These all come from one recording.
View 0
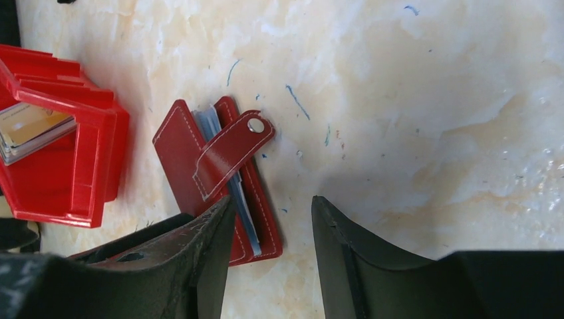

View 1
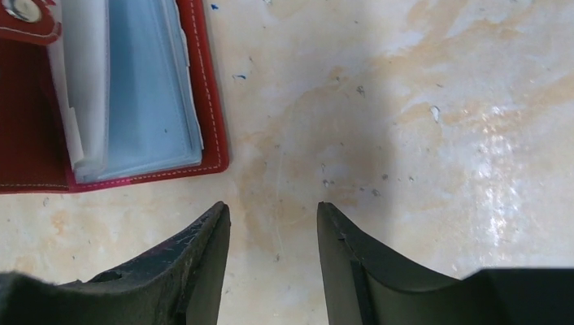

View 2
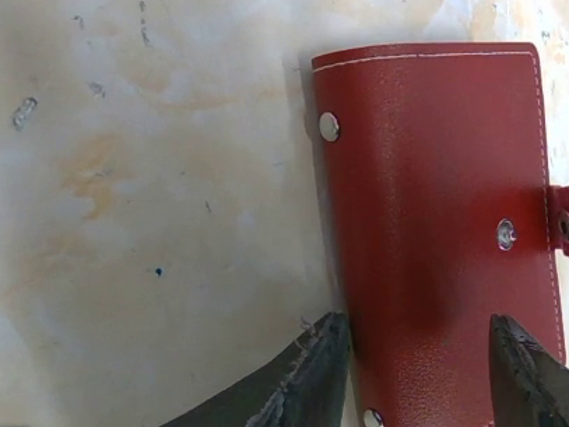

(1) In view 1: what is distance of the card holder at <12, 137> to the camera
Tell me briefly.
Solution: The distance between the lens and the card holder at <12, 137> is 119mm.
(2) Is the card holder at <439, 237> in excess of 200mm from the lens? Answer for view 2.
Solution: No
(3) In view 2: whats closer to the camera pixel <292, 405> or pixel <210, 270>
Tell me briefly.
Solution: Of pixel <292, 405> and pixel <210, 270>, the shallower in depth is pixel <292, 405>.
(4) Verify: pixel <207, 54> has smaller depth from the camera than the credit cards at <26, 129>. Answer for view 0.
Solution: Yes
